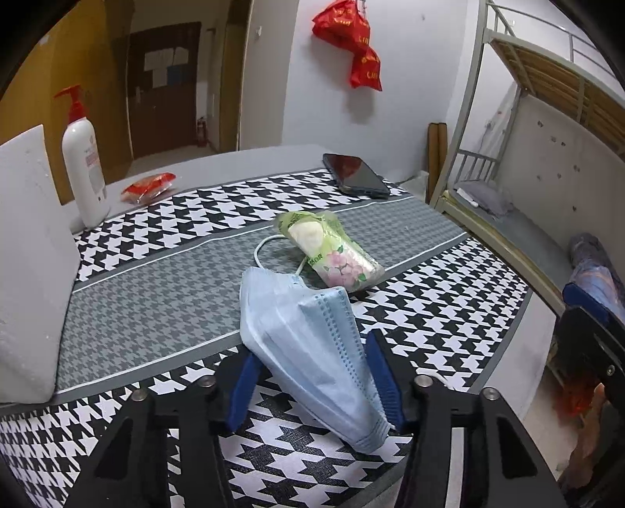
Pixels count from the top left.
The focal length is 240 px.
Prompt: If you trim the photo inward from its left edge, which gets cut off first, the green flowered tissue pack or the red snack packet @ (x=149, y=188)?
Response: the red snack packet

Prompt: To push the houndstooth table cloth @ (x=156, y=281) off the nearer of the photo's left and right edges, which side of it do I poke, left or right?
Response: right

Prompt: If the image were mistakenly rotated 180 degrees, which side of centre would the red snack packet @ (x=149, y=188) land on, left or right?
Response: right

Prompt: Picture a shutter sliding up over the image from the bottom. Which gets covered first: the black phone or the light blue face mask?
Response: the light blue face mask

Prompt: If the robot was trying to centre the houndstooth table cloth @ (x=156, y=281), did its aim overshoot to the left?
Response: no

